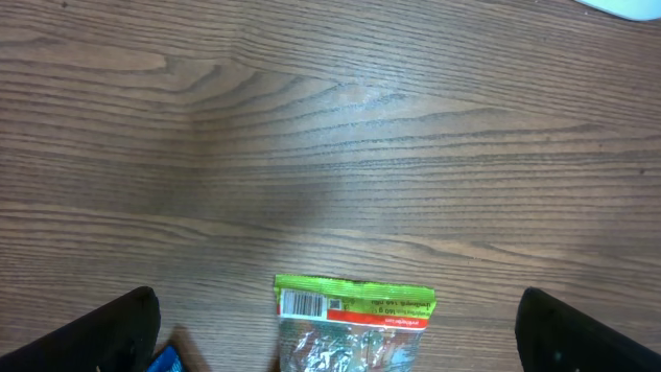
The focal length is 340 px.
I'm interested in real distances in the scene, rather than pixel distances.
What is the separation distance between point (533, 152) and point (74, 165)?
14.73 inches

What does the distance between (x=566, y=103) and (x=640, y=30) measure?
88 mm

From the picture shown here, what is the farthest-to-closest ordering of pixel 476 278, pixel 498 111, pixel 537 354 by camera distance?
pixel 476 278, pixel 498 111, pixel 537 354

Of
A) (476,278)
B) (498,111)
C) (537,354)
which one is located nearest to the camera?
(537,354)

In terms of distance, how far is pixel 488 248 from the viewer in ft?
1.01

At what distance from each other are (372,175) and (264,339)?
17.1cm

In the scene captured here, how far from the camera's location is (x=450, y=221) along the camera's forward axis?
0.978 feet

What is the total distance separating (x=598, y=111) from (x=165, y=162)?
372mm

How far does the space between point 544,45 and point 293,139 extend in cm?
22.5

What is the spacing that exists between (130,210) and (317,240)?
15.0 cm

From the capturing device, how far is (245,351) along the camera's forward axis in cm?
29.6

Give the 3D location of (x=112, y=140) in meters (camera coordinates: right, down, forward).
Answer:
(-0.164, -0.034, 0.254)

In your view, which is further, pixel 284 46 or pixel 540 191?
pixel 540 191

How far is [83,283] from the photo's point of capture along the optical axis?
27.0 cm

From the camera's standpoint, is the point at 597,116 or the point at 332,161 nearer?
the point at 332,161

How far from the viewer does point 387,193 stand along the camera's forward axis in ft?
0.94

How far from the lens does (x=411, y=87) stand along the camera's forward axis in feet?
0.90

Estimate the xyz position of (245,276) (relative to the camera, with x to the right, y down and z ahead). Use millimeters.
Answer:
(-71, 76, 284)

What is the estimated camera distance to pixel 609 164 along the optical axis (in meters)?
0.31

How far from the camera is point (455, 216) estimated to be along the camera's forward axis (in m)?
0.30

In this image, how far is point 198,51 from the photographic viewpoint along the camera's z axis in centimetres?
25.1

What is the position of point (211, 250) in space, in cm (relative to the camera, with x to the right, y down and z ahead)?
(-9.7, 5.3, 27.7)
